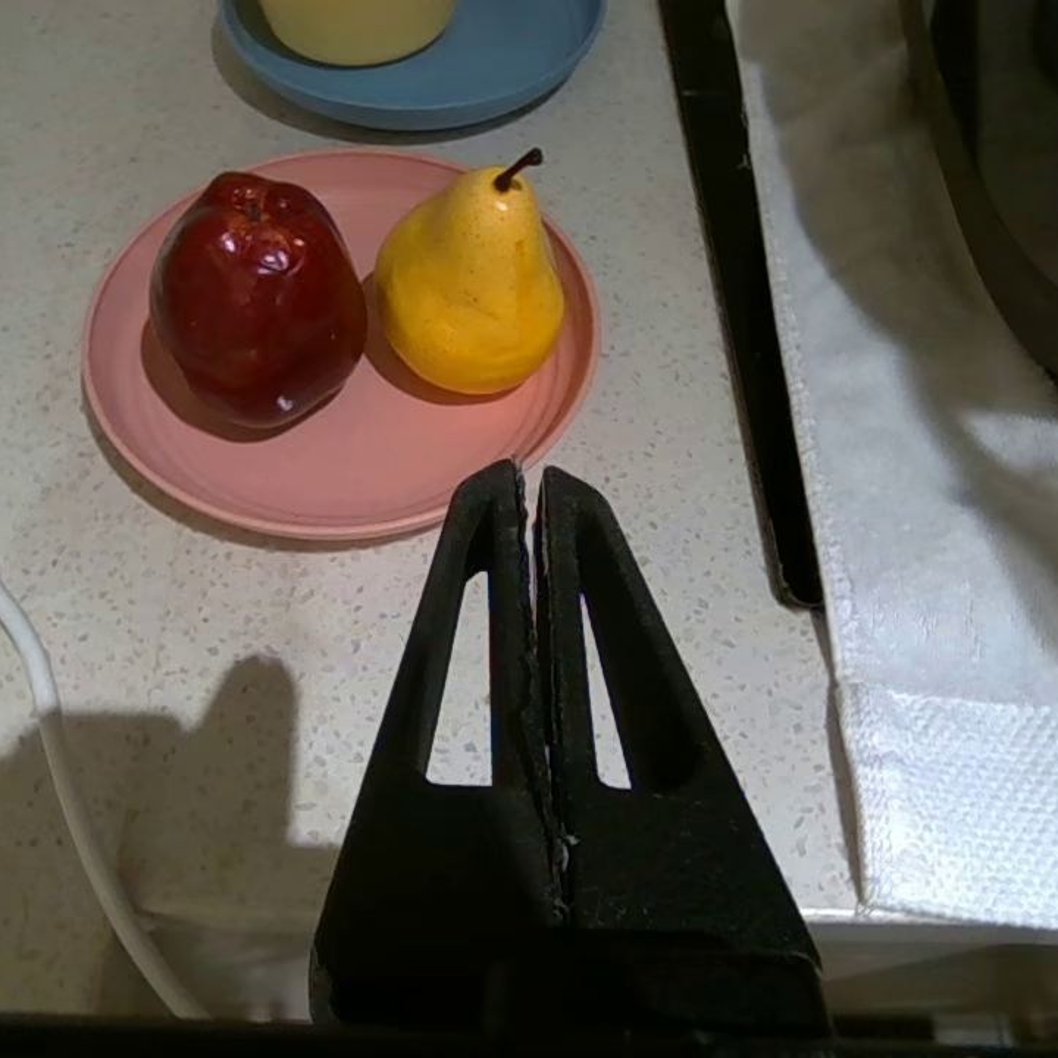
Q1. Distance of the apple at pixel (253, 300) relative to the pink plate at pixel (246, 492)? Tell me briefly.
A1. Best guess: 6.8 cm.

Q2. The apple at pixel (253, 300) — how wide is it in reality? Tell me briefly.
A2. My estimate is 7.1 cm.

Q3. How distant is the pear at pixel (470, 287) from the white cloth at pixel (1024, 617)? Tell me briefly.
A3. Looks like 21.4 cm.

